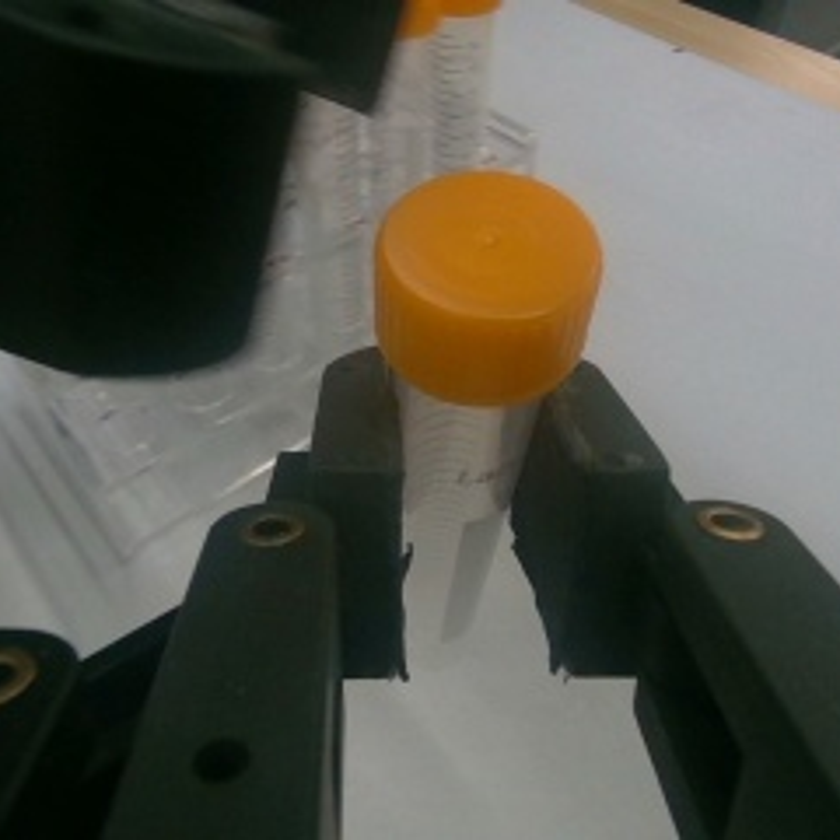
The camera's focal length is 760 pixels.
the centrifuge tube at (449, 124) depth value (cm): 21
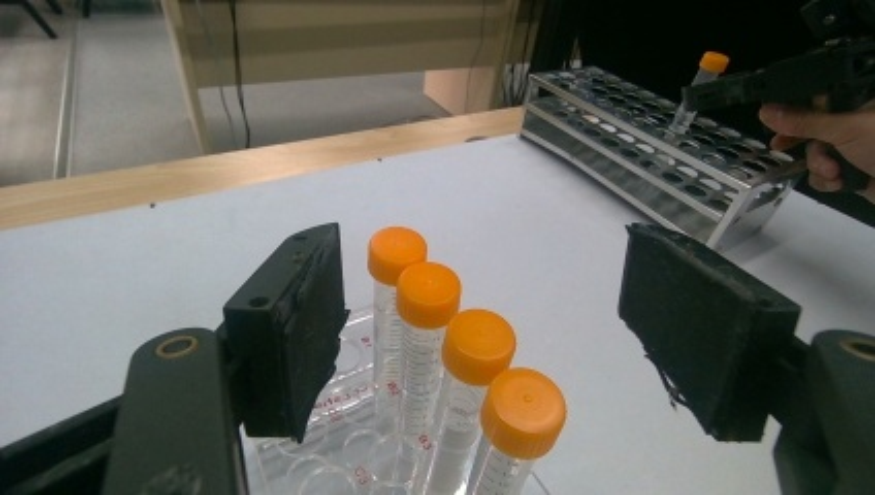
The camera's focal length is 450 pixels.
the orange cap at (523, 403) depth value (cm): 11
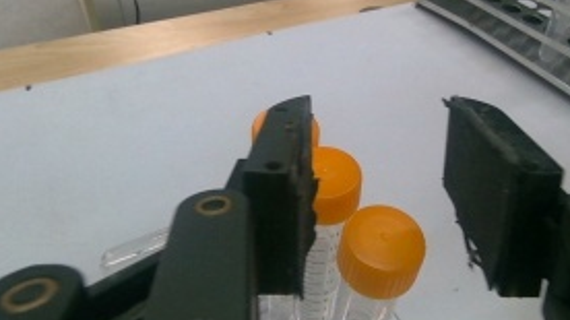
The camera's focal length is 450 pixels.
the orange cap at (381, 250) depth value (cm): 11
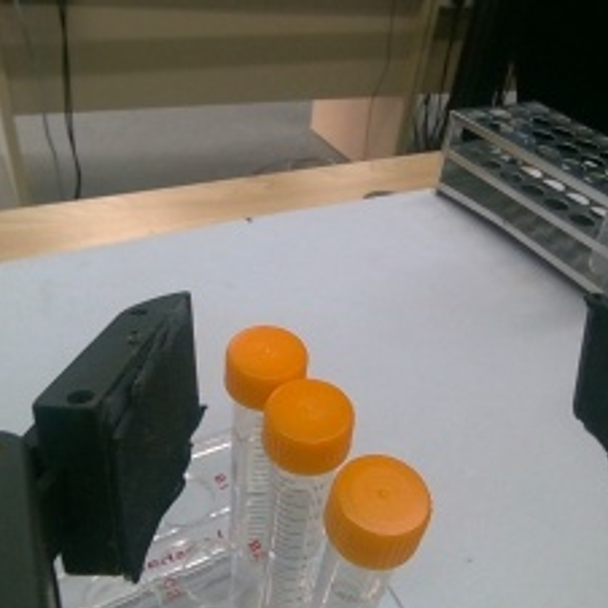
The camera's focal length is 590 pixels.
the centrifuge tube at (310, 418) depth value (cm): 13
